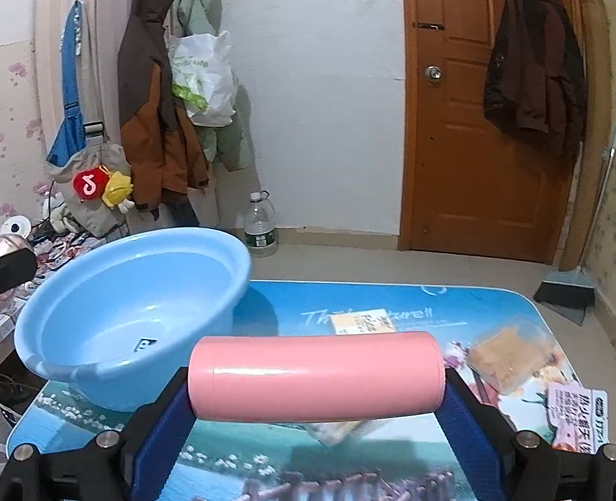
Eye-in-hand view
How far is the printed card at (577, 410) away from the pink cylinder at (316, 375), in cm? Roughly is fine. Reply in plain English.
The straight-line distance between the printed card at (577, 410) and the pink cylinder at (316, 375) is 29 centimetres.

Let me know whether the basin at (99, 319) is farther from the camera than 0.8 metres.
no

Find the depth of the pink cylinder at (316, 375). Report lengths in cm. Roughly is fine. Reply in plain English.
The range from the camera to the pink cylinder at (316, 375) is 10 centimetres.

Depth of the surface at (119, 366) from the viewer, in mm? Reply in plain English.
The distance between the lens and the surface at (119, 366) is 183 millimetres.

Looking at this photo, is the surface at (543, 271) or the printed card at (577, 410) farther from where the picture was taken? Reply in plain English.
As for the surface at (543, 271) and the printed card at (577, 410), the farther away is the surface at (543, 271).

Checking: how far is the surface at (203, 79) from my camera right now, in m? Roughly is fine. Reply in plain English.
The surface at (203, 79) has a depth from the camera of 1.04 metres.

